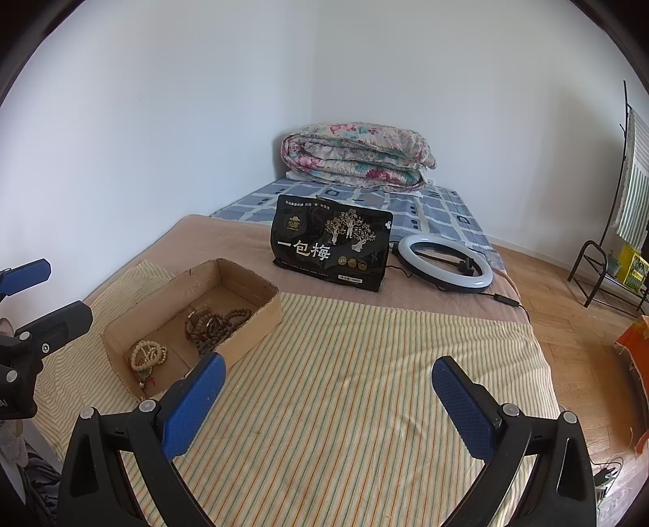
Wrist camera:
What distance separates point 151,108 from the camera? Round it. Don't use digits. forty-two centimetres
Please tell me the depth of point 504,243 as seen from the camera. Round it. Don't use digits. one hundred forty-nine centimetres
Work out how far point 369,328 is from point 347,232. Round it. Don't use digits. eighteen centimetres
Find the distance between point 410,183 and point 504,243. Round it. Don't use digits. one hundred two centimetres
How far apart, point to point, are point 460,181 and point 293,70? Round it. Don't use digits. one hundred twenty-four centimetres
